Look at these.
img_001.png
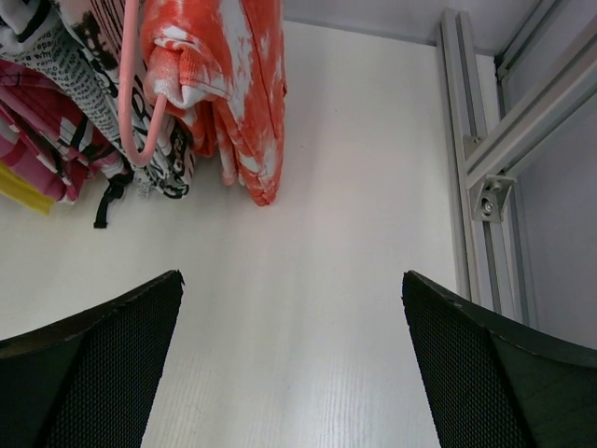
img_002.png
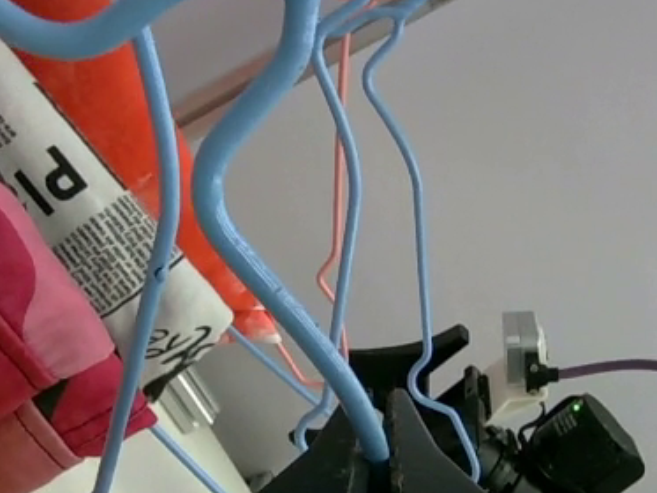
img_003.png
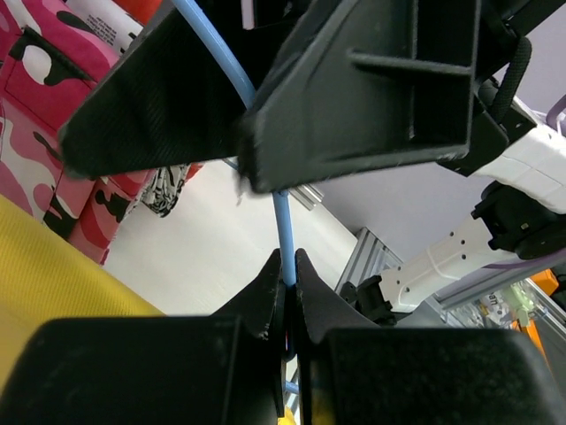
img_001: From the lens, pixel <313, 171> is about 482 millimeters away.
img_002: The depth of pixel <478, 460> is 444 millimeters.
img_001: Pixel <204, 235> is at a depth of 437 millimeters.
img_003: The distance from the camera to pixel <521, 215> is 400 millimeters.
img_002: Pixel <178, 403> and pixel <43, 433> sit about 562 millimeters from each other.
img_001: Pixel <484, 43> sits 613 millimeters from the camera.
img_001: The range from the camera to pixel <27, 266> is 409 millimeters.
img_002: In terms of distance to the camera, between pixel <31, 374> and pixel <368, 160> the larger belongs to pixel <368, 160>.
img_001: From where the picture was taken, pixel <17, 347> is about 73 millimeters away.
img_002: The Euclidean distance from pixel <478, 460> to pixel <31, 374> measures 306 millimeters.
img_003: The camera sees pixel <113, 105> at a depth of 93 millimeters.
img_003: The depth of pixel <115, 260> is 486 millimeters.
